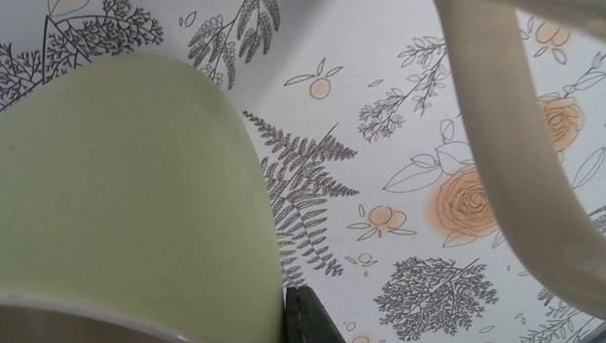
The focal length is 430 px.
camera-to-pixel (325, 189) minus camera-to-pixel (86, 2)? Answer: ~0.050 metres
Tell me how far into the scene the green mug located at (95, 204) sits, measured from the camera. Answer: ~0.067 metres
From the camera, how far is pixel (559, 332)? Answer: ~0.254 metres
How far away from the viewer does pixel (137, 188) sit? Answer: ~0.074 metres
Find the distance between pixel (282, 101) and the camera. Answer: ~0.166 metres
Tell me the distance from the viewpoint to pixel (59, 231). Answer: ~0.062 metres
